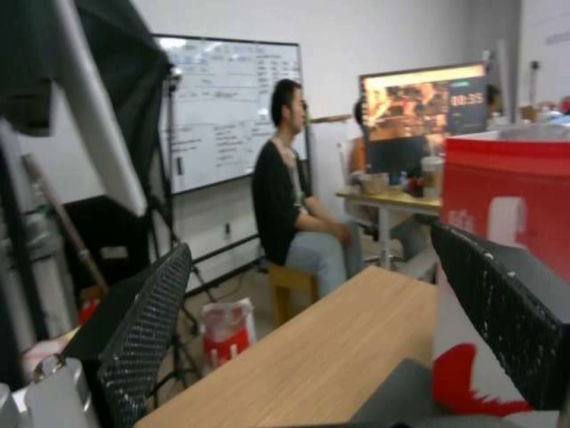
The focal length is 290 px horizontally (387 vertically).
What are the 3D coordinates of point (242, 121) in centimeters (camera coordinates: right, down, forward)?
(-37.7, -63.6, 254.2)

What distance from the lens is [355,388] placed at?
0.473 meters

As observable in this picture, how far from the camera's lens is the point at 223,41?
237.8cm

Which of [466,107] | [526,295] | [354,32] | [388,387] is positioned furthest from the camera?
[354,32]

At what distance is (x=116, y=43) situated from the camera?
0.920 metres

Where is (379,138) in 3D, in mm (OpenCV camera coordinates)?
(455, -289, 1396)

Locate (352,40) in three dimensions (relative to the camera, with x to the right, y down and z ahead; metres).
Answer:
(0.766, -1.503, 3.248)

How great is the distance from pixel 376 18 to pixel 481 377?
3698 mm

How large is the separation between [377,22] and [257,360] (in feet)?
11.996

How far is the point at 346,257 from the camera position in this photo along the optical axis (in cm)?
172.9

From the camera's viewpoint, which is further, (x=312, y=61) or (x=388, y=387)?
(x=312, y=61)

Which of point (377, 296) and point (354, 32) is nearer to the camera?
point (377, 296)

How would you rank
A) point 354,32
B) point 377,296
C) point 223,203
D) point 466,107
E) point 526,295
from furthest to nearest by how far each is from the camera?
point 354,32 > point 223,203 > point 466,107 > point 377,296 > point 526,295

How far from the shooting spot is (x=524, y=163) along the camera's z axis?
293 millimetres

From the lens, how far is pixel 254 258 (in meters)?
2.876

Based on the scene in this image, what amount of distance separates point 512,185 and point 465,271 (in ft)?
0.898

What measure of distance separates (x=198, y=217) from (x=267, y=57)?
4.086 ft

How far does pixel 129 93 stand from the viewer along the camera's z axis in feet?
3.282

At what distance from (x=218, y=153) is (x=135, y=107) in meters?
1.444

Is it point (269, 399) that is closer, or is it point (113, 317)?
point (113, 317)

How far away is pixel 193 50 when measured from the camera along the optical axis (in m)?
2.246

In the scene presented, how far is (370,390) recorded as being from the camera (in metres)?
0.463

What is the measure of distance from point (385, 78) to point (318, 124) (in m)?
1.614
